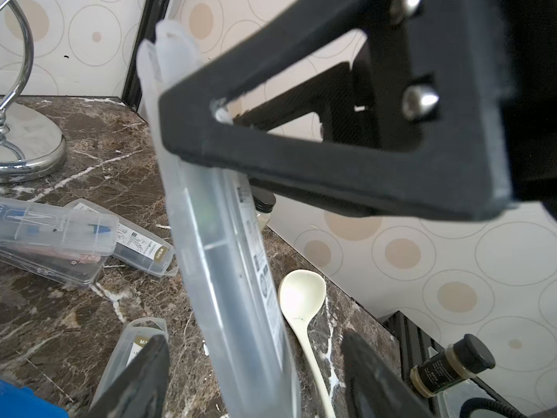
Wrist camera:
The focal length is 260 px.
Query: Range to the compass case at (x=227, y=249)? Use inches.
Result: 2.8 inches
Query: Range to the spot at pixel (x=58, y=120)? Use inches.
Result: 15.0 inches
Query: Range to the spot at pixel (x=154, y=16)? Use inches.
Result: 19.7 inches
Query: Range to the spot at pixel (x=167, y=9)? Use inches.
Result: 20.0 inches
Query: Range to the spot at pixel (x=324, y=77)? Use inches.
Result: 4.8 inches
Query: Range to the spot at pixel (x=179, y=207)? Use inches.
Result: 2.8 inches
